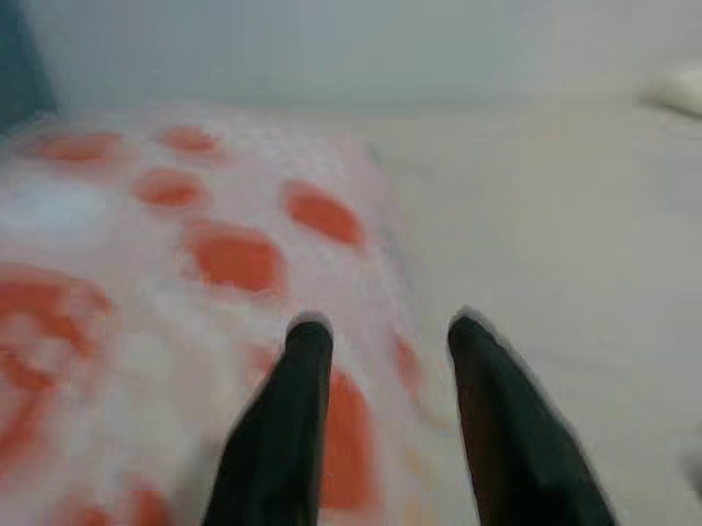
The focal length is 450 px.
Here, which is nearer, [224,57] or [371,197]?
[371,197]

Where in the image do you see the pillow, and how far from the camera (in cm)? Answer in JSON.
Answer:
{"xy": [165, 242], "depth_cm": 20.6}

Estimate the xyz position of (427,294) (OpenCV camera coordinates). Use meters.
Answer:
(0.066, 0.028, 0.405)

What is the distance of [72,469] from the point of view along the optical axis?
0.121m

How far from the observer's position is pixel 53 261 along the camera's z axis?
0.176 meters

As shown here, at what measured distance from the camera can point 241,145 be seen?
0.318 m

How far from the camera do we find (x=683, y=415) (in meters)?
0.323

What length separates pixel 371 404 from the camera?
0.186m

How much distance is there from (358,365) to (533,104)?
0.879 m

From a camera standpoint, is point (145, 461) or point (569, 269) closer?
point (145, 461)

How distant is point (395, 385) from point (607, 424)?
0.644 feet

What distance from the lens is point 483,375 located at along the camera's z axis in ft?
0.270

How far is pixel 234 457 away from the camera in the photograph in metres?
0.065

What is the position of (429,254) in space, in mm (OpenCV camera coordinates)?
(77, -9, 457)

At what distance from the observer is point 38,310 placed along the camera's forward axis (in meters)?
0.153

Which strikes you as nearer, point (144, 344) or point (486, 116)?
point (144, 344)

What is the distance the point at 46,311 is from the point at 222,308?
6.0 centimetres

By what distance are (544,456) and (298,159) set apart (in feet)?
0.971
